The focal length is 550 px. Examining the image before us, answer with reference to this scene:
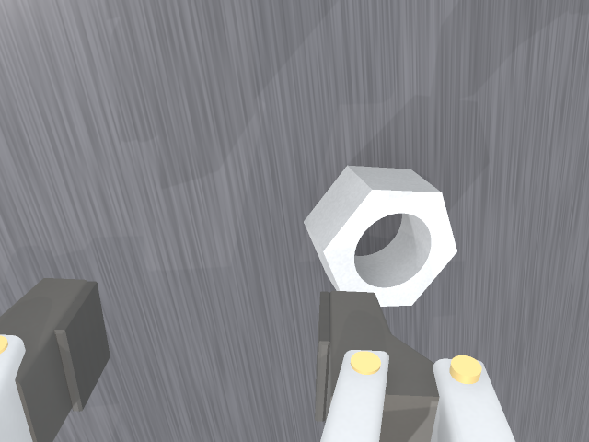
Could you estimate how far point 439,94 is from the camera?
0.14 m

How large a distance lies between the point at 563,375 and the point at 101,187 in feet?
0.58

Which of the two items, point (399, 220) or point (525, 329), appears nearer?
point (399, 220)

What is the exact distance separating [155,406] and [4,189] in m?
0.07

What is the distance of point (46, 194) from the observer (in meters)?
0.12

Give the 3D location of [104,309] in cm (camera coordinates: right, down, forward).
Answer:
(-4.7, 2.2, 13.9)

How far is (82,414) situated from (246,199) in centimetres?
7.5

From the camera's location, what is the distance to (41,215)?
0.12m

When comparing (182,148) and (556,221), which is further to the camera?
(556,221)

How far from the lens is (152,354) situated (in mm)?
148

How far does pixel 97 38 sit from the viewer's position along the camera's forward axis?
0.11m

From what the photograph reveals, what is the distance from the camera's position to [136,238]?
0.436ft

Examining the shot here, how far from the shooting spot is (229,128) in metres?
0.13

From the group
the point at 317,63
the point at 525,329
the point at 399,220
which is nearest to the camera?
the point at 317,63

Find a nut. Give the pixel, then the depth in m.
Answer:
(407, 250), 0.146 m

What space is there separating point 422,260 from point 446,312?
0.131 ft

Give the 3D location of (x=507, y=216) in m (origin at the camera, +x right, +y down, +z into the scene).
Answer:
(0.064, -0.001, 0.161)

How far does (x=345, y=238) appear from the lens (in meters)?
0.13
